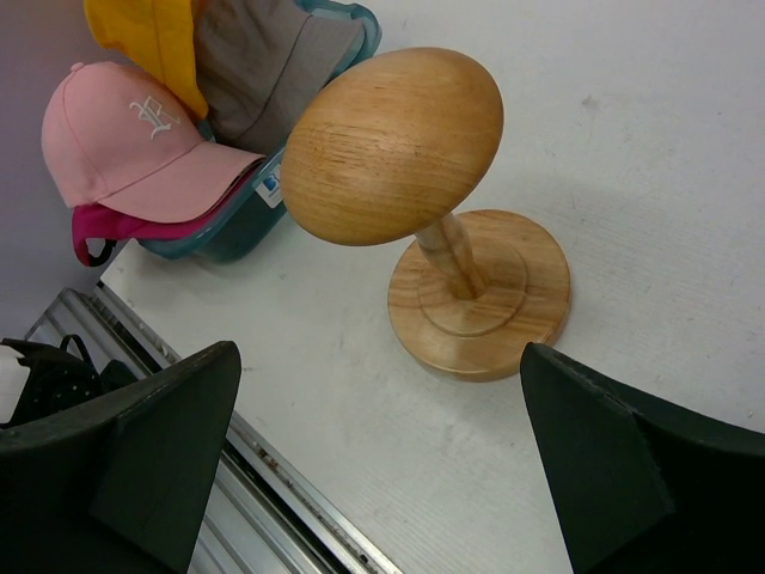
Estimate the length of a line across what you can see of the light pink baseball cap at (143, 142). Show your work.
Actual span ≈ 14.2 cm
Edge pixels: (99, 203), (175, 99)
Span in the image = √((175 − 99)² + (203 − 99)²) = 129 px
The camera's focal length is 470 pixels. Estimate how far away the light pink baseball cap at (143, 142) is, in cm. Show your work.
Distance = focal length × actual span ÷ span in the image = 470 × 14.2 ÷ 129 = 51.7 cm
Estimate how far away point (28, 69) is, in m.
0.541
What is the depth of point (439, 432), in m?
0.374
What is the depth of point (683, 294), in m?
0.347
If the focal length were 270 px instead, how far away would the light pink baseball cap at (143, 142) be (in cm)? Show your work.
Distance = focal length × actual span ÷ span in the image = 270 × 14.2 ÷ 129 = 29.7 cm
